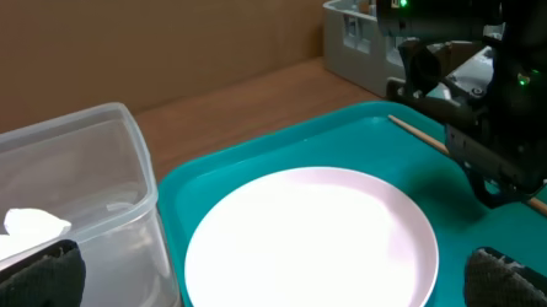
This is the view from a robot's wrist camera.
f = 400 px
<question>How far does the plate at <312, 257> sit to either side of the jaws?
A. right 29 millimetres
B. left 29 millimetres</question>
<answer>A. right 29 millimetres</answer>
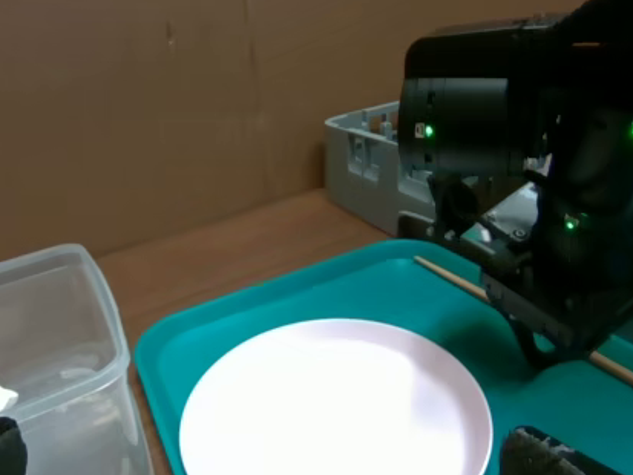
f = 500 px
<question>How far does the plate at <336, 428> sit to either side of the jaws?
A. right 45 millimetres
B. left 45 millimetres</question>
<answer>A. right 45 millimetres</answer>
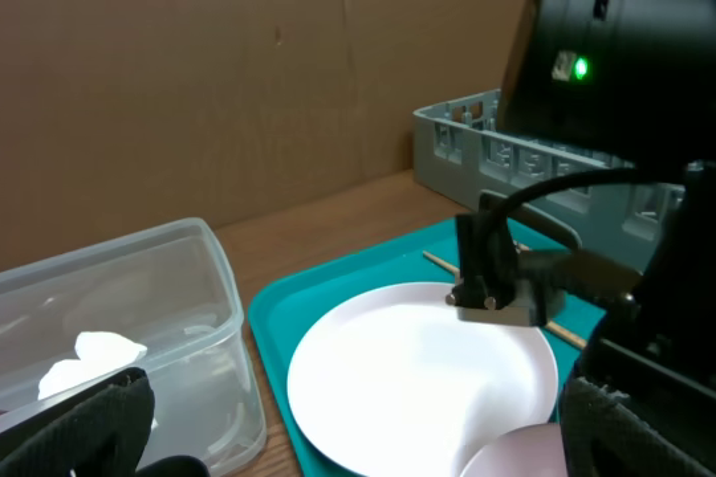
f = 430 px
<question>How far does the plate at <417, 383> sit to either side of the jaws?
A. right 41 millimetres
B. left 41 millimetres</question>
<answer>A. right 41 millimetres</answer>
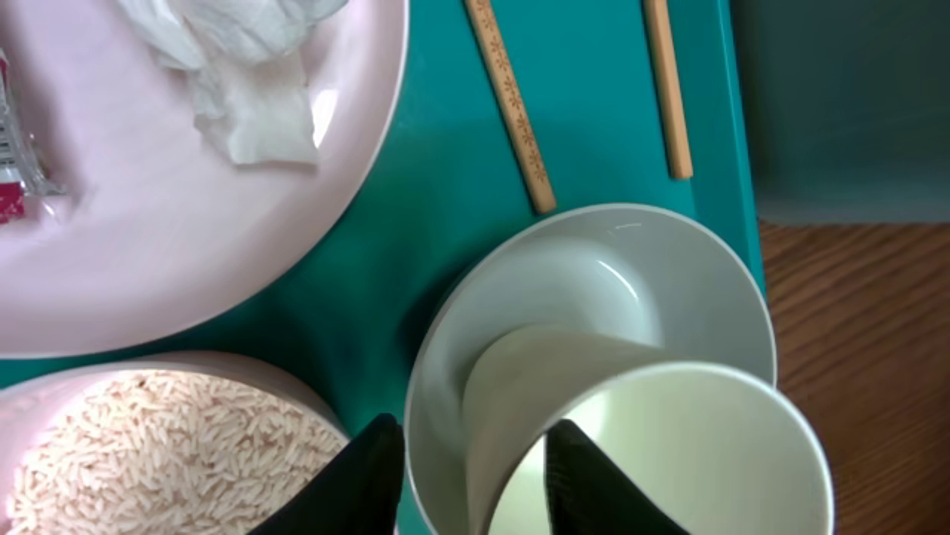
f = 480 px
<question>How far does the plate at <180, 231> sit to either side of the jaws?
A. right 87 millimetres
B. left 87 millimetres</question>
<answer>B. left 87 millimetres</answer>
